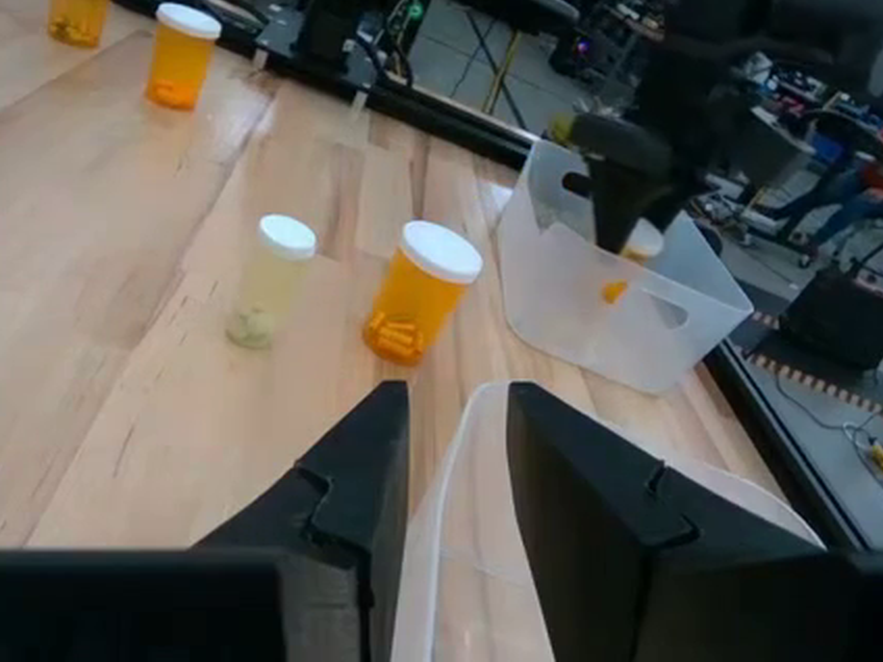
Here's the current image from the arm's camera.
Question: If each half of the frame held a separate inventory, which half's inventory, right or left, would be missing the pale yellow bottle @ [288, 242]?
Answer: right

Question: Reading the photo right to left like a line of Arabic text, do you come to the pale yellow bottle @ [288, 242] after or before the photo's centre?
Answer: after

